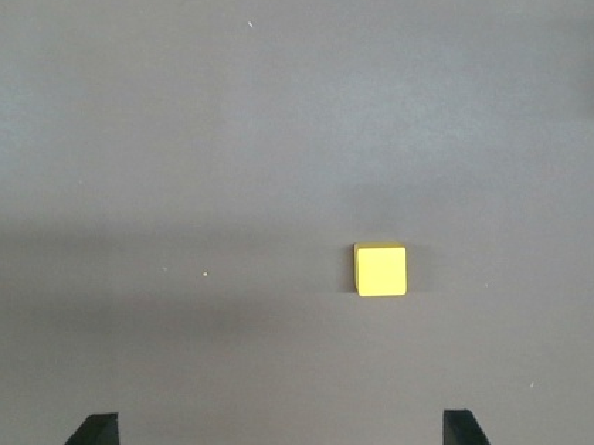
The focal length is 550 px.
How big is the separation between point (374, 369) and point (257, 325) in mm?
143

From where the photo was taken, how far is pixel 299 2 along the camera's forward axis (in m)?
0.58

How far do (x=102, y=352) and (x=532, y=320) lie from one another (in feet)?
1.60

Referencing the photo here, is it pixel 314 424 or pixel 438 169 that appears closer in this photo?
pixel 438 169

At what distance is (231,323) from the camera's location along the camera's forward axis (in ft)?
2.04

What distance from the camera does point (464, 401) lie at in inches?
24.40

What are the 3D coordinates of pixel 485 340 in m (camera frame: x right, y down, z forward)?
(0.213, 0.134, 0.611)

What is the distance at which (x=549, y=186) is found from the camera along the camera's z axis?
58.8 centimetres

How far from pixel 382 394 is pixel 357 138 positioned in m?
0.29

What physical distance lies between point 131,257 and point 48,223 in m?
0.10

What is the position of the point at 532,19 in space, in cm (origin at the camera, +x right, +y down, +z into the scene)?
(25.0, -21.6, 57.0)

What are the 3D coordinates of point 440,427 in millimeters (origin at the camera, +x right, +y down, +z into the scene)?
(165, 236, 625)

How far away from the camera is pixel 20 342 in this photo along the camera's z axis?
2.087 ft

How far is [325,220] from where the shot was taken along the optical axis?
60.5 cm

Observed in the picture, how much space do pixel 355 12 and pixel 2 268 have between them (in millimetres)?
483

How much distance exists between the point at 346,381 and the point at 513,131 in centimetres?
33.5

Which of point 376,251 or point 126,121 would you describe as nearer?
point 376,251

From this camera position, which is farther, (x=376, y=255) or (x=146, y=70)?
(x=146, y=70)

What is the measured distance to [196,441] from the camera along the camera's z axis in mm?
640

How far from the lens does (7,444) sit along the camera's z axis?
65.1 cm

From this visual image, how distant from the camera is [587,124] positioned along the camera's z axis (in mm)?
579
